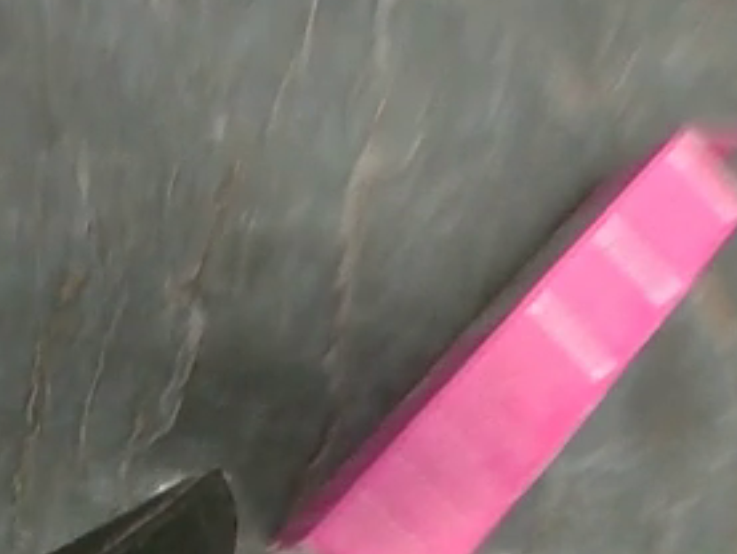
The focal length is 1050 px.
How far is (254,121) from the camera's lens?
0.296 m

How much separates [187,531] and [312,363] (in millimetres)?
150

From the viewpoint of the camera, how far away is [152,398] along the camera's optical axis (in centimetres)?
26.7

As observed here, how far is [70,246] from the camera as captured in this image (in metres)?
0.272

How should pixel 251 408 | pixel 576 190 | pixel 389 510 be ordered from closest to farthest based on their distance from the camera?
pixel 389 510 < pixel 251 408 < pixel 576 190

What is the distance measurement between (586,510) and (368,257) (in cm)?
9.6

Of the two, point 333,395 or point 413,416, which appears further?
point 333,395

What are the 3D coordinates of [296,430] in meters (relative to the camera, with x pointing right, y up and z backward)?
(-0.018, -0.040, -0.276)

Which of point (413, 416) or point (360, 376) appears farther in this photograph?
point (360, 376)

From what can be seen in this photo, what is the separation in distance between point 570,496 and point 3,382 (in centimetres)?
15.1

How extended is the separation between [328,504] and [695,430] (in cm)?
13.2

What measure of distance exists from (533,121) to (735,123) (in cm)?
7.9

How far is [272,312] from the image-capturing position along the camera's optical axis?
282 mm

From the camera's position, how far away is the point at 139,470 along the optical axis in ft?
0.859

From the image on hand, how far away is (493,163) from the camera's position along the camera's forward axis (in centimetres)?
31.5

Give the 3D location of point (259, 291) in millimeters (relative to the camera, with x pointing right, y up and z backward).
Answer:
(-28, -4, -283)

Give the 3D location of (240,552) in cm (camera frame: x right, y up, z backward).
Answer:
(-3.1, -6.9, -26.3)

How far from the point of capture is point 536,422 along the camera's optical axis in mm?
254

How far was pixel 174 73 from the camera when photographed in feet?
0.961

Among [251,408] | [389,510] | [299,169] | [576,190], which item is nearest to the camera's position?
[389,510]

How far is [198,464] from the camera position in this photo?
26.6 centimetres

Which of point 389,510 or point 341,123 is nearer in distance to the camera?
point 389,510
